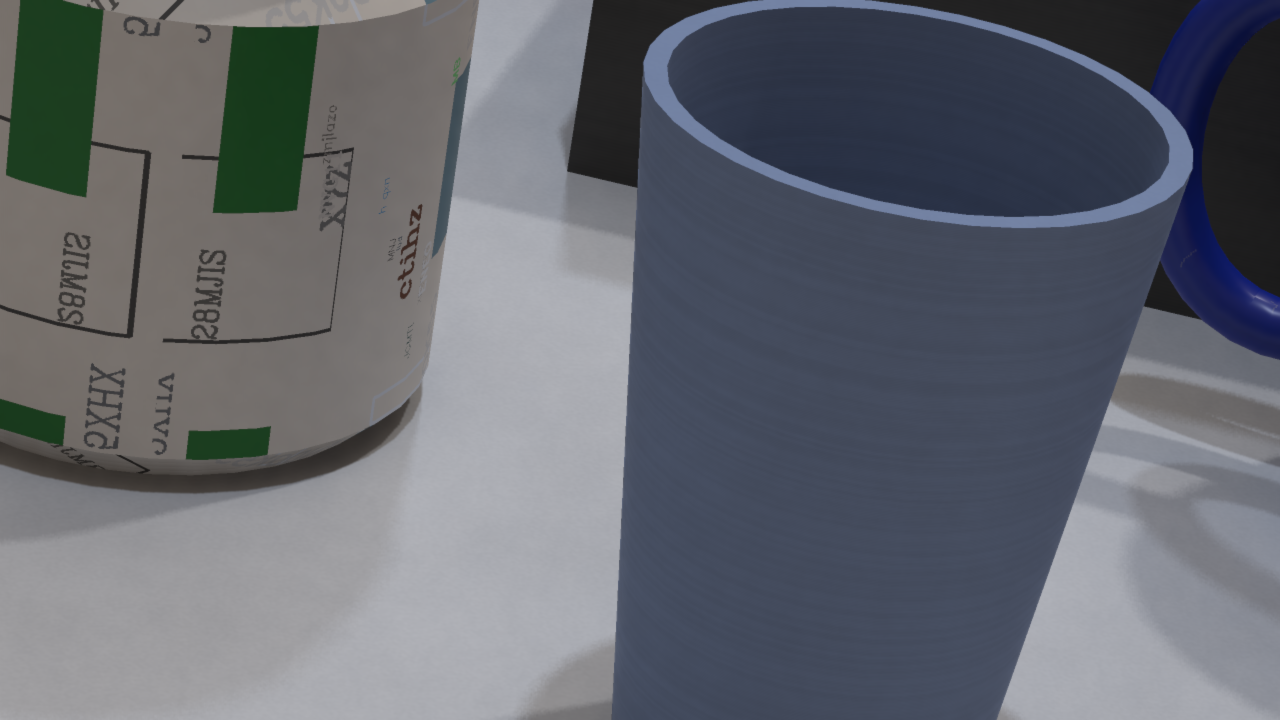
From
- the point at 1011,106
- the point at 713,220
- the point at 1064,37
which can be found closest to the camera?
the point at 713,220

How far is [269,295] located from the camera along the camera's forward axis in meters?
0.56

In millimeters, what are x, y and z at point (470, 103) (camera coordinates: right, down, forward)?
(-32, -48, 720)

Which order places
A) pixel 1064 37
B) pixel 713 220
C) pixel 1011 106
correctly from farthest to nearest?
pixel 1064 37
pixel 1011 106
pixel 713 220

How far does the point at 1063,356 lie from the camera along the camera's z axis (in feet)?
1.54

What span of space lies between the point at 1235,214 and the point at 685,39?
0.21 m

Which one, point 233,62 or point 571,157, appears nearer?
point 233,62

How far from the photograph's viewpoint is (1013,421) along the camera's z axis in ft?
1.54

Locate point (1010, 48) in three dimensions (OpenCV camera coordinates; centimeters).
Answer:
(4.9, -4.1, 50.9)

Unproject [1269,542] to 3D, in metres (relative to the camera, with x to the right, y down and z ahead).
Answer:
(0.100, 0.029, 0.610)

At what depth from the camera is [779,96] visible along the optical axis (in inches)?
20.11

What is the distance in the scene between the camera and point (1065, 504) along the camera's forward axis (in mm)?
492

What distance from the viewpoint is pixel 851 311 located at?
459 millimetres

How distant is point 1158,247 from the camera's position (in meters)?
0.47

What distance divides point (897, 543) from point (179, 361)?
0.13 meters

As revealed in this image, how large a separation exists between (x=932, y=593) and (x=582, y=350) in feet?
0.53

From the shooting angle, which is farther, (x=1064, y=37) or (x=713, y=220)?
(x=1064, y=37)

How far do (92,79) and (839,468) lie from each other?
134mm

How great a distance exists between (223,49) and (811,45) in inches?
3.40

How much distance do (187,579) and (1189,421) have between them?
18.4 cm

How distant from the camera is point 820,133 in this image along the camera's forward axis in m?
0.52

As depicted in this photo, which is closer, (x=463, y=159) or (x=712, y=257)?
(x=712, y=257)

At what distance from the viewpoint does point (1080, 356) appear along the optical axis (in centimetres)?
47.1
